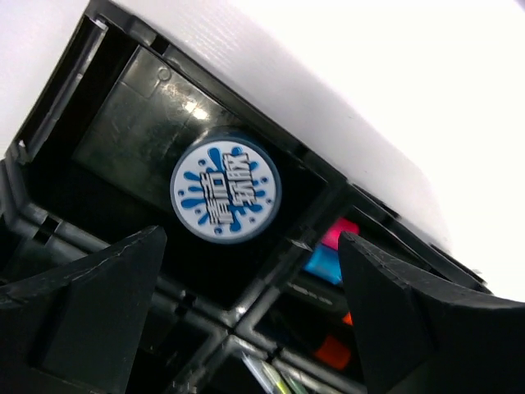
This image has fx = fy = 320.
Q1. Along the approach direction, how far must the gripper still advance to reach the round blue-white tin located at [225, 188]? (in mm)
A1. 41 mm

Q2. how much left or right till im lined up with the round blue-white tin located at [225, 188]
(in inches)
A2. 0.6 in to the left

